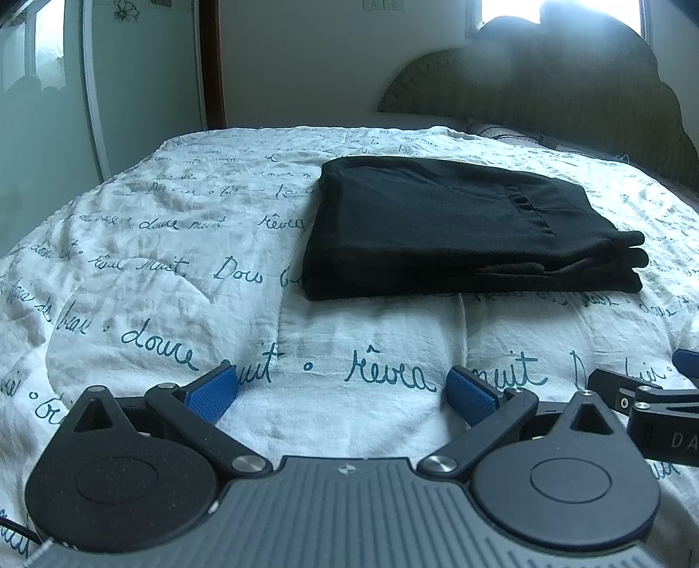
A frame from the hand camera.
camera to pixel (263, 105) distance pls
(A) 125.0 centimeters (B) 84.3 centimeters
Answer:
A
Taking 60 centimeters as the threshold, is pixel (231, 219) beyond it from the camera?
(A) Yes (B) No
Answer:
B
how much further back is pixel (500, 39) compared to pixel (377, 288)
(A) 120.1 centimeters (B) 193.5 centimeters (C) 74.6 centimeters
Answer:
C
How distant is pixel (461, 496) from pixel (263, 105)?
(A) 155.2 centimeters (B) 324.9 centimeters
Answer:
A
